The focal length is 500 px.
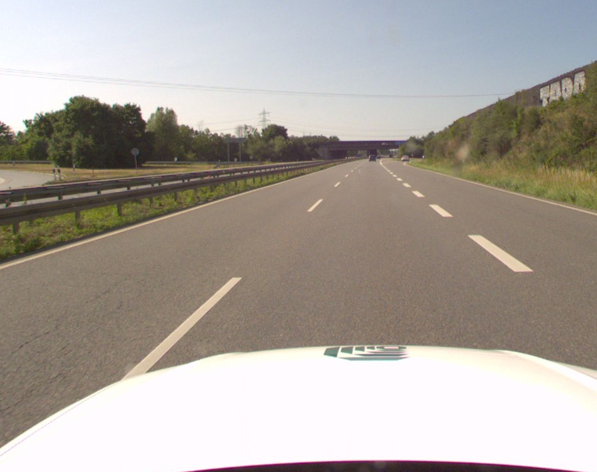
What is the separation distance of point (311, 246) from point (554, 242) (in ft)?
13.6

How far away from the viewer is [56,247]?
9.37 meters

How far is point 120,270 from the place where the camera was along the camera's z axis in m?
7.33

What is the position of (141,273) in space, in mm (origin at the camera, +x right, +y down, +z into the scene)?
(-2001, 444, 7058)

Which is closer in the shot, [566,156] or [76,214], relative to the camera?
[76,214]

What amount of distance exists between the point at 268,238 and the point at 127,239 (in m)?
2.76

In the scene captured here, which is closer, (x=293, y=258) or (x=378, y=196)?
(x=293, y=258)

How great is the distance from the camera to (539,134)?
3081 cm

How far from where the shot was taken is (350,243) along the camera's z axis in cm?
891

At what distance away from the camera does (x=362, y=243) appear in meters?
8.81

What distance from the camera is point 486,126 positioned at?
42.8 meters

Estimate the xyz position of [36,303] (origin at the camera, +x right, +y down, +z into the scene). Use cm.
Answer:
(-267, 64, 579)

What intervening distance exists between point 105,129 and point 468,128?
5236 centimetres

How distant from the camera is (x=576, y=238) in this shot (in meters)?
8.58

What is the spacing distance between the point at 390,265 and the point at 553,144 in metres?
24.5

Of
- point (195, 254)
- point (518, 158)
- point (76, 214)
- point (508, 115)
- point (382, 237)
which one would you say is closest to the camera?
point (195, 254)

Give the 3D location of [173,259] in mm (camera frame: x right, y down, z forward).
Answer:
(-1814, 310, 7976)

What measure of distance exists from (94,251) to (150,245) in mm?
838

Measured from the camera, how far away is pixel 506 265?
6756 mm

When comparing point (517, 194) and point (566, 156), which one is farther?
point (566, 156)

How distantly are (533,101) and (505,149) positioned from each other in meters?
7.78

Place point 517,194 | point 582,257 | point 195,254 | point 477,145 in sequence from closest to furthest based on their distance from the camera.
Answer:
point 582,257 → point 195,254 → point 517,194 → point 477,145

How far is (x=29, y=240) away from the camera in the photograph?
31.4 ft
